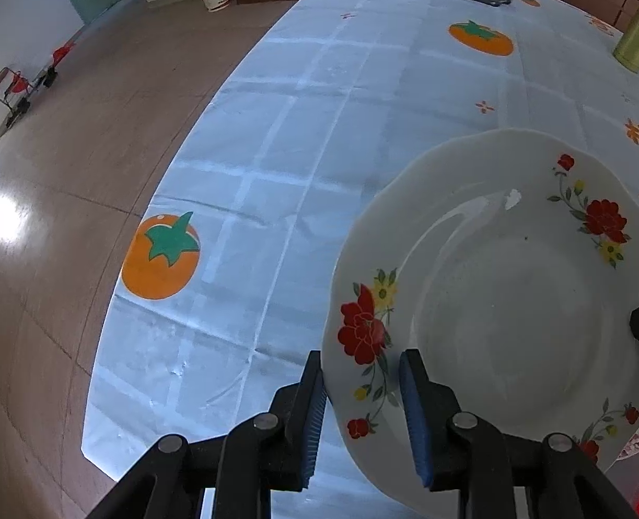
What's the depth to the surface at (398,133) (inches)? Its depth is about 10.3 in.
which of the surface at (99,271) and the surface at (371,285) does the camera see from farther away The surface at (99,271), it's more distant.
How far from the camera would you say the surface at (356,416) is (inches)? Around 4.1 in.
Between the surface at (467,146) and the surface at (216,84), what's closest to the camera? The surface at (467,146), it seems.
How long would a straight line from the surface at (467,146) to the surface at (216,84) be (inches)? Best guess: 74.6 in.
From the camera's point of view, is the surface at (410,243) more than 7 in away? No.
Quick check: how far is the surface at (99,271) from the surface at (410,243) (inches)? Somewhere around 63.4 in.
